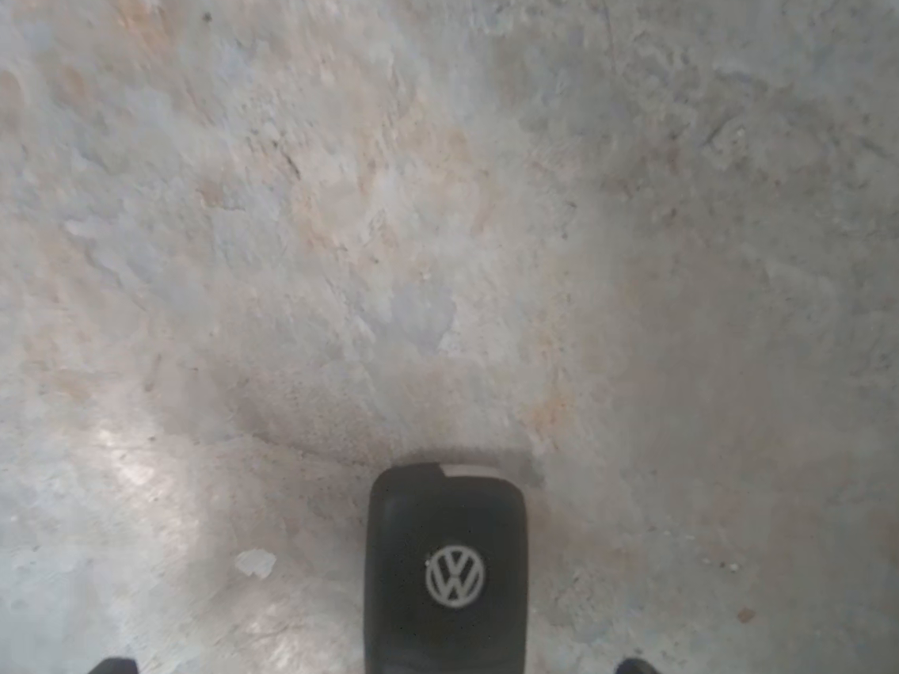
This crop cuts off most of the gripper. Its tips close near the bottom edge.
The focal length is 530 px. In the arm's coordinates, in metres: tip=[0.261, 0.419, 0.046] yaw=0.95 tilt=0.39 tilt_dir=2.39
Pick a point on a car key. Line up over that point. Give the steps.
Car key: pixel (444, 627)
Spot straight below the gripper: (371, 623)
Offset right in the image ~ 0.015 m
Offset up in the image ~ 0.000 m
Image right, in the arm's axes = (cos(yaw), sin(yaw)) = (cos(0.95), sin(0.95)) = (0.582, 0.813)
Image up, in the arm's axes = (-sin(yaw), cos(yaw)) = (-0.813, 0.582)
Move = offset right * image right + offset up * image up = 0.015 * (0.582, 0.813) + 0.000 * (-0.813, 0.582) = (0.009, 0.012) m
Goal = tip + move = (0.261, 0.419) + (0.009, 0.012) = (0.270, 0.431) m
Distance to move = sqrt(0.009**2 + 0.012**2) = 0.015 m
Lined up already (within 0.02 m)? 0.015 < 0.02, so yes
